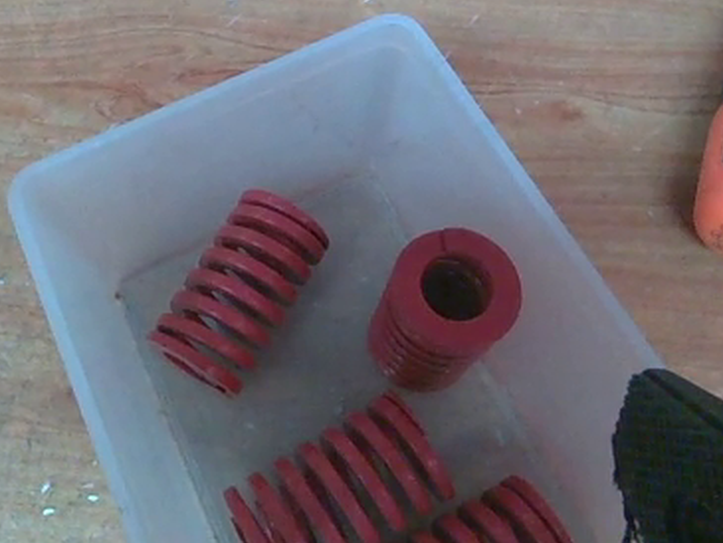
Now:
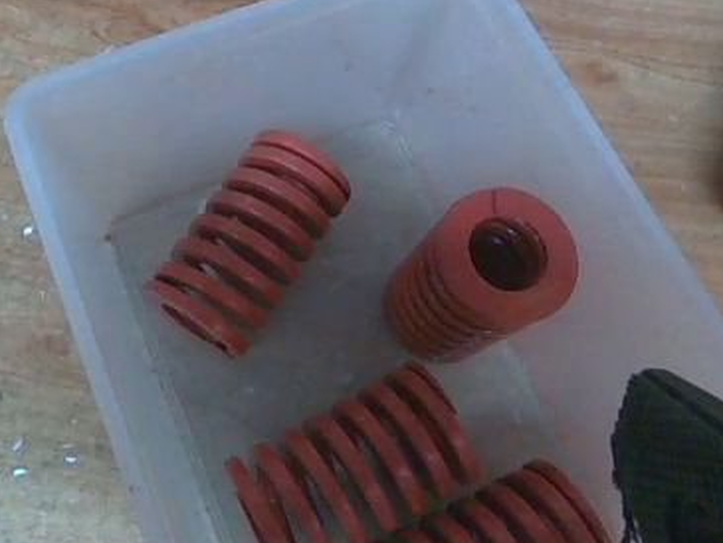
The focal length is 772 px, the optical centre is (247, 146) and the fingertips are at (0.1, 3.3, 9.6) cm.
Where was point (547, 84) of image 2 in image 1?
[479, 134]
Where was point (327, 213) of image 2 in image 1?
[307, 261]
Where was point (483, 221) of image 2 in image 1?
[433, 260]
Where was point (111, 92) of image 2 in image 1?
[99, 170]
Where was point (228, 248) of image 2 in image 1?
[218, 299]
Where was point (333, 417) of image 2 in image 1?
[319, 446]
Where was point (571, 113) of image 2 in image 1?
[501, 160]
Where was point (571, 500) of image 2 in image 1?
[540, 513]
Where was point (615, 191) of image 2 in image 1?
[543, 227]
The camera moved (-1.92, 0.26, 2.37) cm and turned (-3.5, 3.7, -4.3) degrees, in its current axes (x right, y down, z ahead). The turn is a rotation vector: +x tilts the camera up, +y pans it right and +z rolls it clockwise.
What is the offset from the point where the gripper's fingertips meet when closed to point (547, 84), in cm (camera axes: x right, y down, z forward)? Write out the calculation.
Same point in image 1: (479, 134)
Lens distortion: small
Without the rotation = (479, 134) rotated by (3.5, -3.7, 4.3) degrees = (428, 103)
Parallax in x = 428 − 547 = -119 px
Pixels from centre = 428 − 247 = 181 px
Depth = (focal length × move right − pixels from centre × move ahead) ÷ parallax = (772 × (-1.92) − 181 × 2.37) ÷ (-119) = (-1482.24 − 428.97) ÷ (-119) = -1911.21 ÷ (-119) = 16.1 cm
Right of the camera = (x − centre x) × depth ÷ focal length = (547 − 247) × 16.1 ÷ 772 = 6.3 cm
Down from the camera = (y − centre y) × depth ÷ focal length = (84 − 146) × 16.1 ÷ 772 = -1.3 cm
From the fingertips = (right, down, depth) − fingertips = (6.3, -1.3, 16.1) − (0.1, 3.3, 9.6) = (6.2, -4.6, 6.5) cm
Would closing now pinch that exact spot? no
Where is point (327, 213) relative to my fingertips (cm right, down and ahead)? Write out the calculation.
Same point in image 1: (307, 261)
Lens distortion: small
Without the rotation = (307, 261) rotated by (3.5, -3.7, 4.3) degrees = (250, 215)
Parallax in x = 250 − 327 = -77 px
Pixels from centre = 250 − 247 = 3 px
Depth = (focal length × move right − pixels from centre × move ahead) ÷ parallax = (772 × (-1.92) − 3 × 2.37) ÷ (-77) = (-1482.24 − 7.11) ÷ (-77) = -1489.35 ÷ (-77) = 19.3 cm
Right of the camera = (x − centre x) × depth ÷ focal length = (327 − 247) × 19.3 ÷ 772 = 2.0 cm
Down from the camera = (y − centre y) × depth ÷ focal length = (213 − 146) × 19.3 ÷ 772 = 1.7 cm
From the fingertips = (right, down, depth) − fingertips = (2.0, 1.7, 19.3) − (0.1, 3.3, 9.6) = (1.9, -1.6, 9.7) cm
Would closing now pinch that exact spot? no
